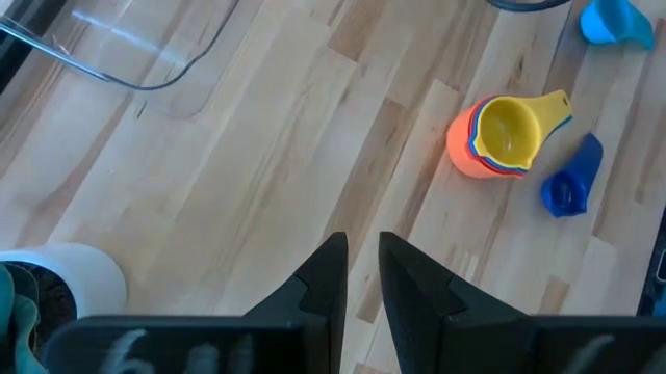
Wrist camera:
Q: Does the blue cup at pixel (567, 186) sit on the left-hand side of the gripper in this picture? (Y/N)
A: N.
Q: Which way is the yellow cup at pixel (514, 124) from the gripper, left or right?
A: That's right.
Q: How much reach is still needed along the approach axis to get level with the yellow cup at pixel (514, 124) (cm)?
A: 26.1 centimetres in the pointing direction.
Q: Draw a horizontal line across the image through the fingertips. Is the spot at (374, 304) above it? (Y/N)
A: N.
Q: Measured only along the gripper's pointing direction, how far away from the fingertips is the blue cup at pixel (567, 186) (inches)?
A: Approx. 11.2 inches.
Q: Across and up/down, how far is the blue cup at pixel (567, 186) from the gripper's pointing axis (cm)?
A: Go 26.9 centimetres right and 7.8 centimetres down.
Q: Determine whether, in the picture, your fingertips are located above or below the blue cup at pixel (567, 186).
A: The fingertips appear below the blue cup at pixel (567, 186) in the picture.
